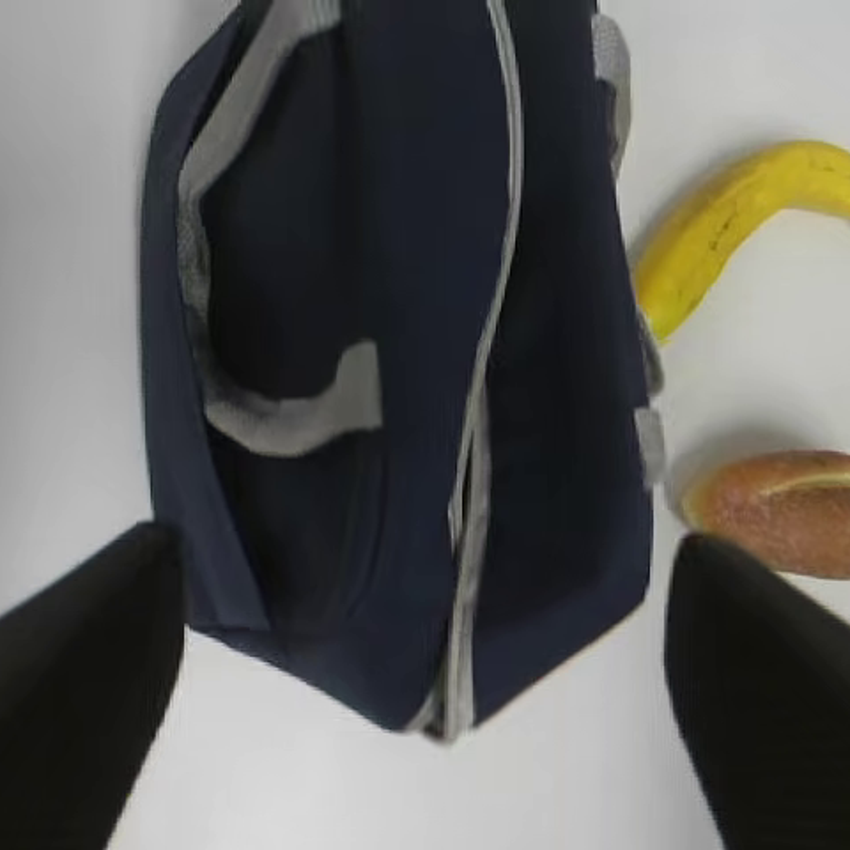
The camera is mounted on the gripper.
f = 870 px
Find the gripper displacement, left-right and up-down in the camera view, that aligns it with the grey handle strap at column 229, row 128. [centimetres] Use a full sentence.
To center the grey handle strap at column 229, row 128 on the tool axis, the gripper moves 6.4 cm to the left and 5.2 cm up.

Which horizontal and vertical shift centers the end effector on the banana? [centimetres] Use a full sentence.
To line the gripper up with the banana, it should move 20.2 cm to the right and 1.4 cm up.

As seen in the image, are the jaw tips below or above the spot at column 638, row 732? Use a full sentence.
In the image, the jaw tips are above the spot at column 638, row 732.

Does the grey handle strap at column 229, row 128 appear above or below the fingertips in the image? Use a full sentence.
In the image, the grey handle strap at column 229, row 128 is above the fingertips.

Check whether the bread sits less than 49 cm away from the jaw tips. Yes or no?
yes

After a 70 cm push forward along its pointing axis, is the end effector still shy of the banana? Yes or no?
no

